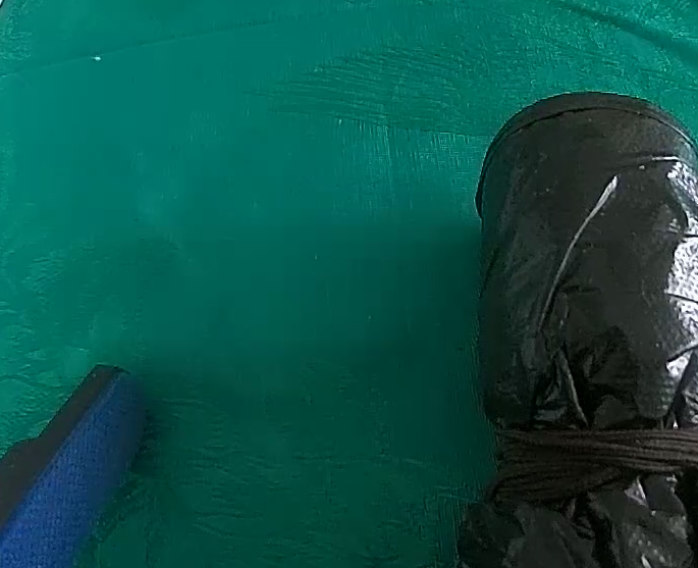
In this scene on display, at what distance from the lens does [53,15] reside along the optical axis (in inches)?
7.38

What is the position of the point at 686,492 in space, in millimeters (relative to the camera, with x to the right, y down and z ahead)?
(44, 30, 73)

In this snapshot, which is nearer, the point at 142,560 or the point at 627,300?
the point at 627,300

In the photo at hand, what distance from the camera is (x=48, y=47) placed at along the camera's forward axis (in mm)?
179

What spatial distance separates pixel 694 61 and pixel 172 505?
177 millimetres

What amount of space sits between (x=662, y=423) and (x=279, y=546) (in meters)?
0.070

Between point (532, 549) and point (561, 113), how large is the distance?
70mm

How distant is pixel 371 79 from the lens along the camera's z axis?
6.31 inches

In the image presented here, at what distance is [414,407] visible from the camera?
0.393 ft

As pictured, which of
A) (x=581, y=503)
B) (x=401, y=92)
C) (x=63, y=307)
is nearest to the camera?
(x=581, y=503)

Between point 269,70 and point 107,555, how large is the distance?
0.128 m

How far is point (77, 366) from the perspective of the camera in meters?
0.128

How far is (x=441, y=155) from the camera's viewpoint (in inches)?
5.78

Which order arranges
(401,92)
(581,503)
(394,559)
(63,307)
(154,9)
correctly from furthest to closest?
(154,9)
(401,92)
(63,307)
(394,559)
(581,503)

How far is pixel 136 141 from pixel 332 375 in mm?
83

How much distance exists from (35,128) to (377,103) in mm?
100

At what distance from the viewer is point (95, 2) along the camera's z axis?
18.8 cm

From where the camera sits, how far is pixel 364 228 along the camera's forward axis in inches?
5.48

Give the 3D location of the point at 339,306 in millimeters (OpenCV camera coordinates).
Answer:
(-2, 5, 131)

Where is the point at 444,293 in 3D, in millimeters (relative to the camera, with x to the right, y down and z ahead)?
(20, 2, 130)

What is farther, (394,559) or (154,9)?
(154,9)

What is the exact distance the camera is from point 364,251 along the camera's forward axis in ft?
0.448

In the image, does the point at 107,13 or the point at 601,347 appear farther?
the point at 107,13
